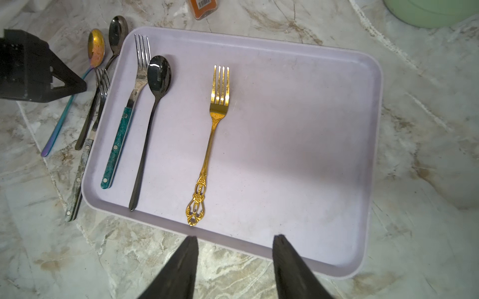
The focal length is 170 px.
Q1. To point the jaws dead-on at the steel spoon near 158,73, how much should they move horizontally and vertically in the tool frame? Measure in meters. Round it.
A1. Shift 0.11 m left and 0.07 m up.

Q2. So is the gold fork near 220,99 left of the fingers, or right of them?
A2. Left, no doubt.

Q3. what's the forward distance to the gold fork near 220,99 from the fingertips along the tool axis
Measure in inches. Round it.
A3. That'd be 7 in.

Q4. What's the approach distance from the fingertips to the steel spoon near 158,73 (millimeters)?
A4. The steel spoon near 158,73 is 198 mm ahead.

